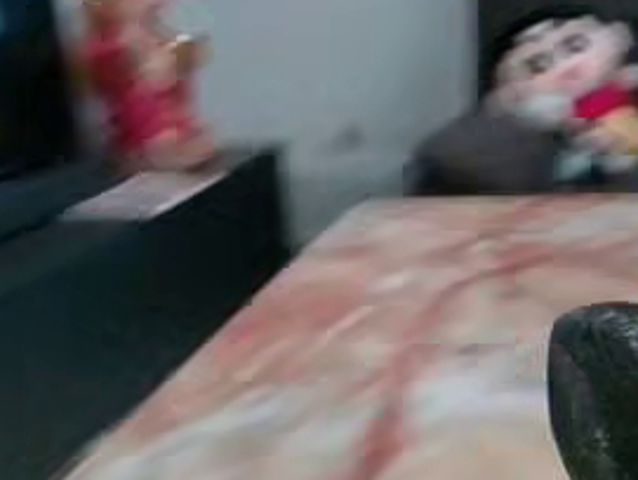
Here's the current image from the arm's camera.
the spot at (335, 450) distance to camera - 48.6 cm.
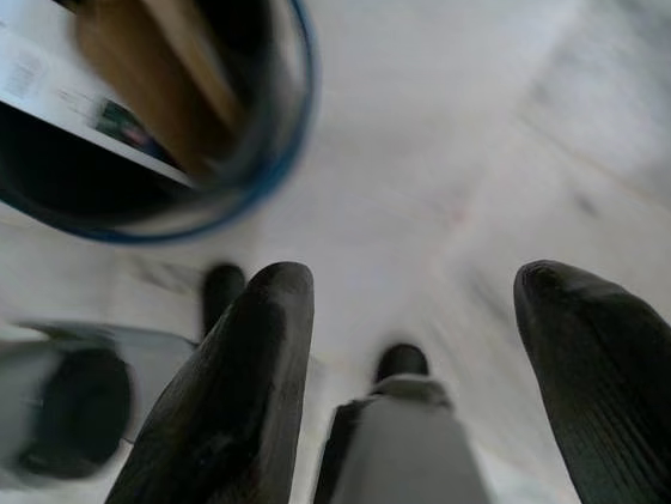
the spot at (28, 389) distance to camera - 29.2 cm.
